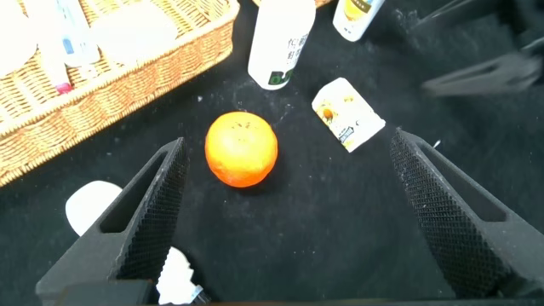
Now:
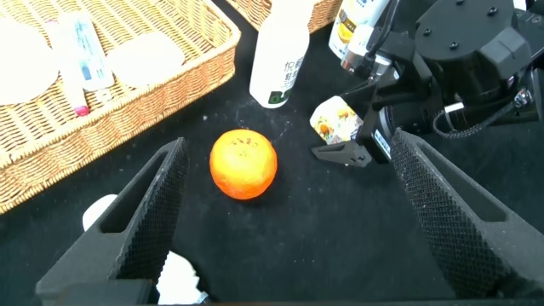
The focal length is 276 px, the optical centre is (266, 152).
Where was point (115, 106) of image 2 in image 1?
[100, 84]
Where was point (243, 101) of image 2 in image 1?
[241, 81]
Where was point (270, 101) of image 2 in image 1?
[270, 82]
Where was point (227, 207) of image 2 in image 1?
[224, 195]
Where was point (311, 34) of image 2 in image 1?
[317, 9]
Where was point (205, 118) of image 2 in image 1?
[200, 98]
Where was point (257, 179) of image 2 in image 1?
[256, 166]
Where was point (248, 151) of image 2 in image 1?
[247, 136]
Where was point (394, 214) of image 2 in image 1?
[398, 204]
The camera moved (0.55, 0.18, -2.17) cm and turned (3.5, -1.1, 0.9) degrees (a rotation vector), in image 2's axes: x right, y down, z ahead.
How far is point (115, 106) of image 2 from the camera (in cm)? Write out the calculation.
In image 1: (100, 84)
Lens distortion: small
With the camera's turn undone = (100, 84) rotated by (-3.5, 1.1, -0.9) degrees = (108, 105)
Shift in x = 108 − 115 = -7 px, too small to triangulate
Depth ≈ 27.4 cm
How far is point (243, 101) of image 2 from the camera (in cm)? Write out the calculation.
In image 1: (241, 81)
Lens distortion: small
With the camera's turn undone = (241, 81) rotated by (-3.5, 1.1, -0.9) degrees = (246, 99)
Shift in x = 246 − 243 = 3 px, too small to triangulate
Depth ≈ 38.5 cm
